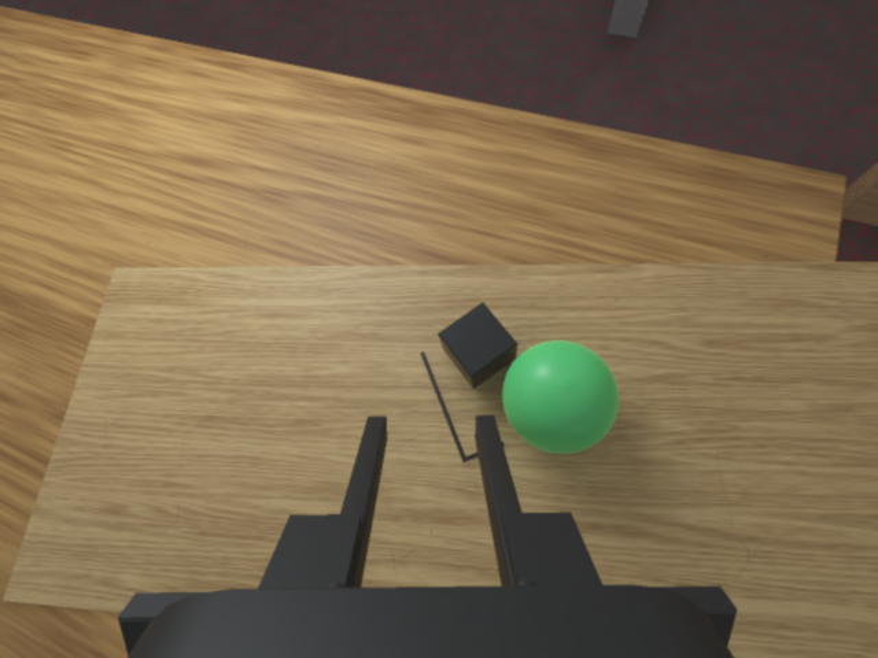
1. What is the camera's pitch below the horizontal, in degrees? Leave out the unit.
69
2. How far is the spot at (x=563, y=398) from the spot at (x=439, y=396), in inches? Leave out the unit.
4
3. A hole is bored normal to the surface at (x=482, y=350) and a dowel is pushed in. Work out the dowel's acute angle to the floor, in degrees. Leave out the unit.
90
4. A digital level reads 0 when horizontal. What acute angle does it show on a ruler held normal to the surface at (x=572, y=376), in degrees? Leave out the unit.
80
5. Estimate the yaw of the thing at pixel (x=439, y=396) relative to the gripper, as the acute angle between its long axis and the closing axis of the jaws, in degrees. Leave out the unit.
69
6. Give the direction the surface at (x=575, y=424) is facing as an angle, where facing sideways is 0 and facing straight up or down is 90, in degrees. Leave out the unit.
51
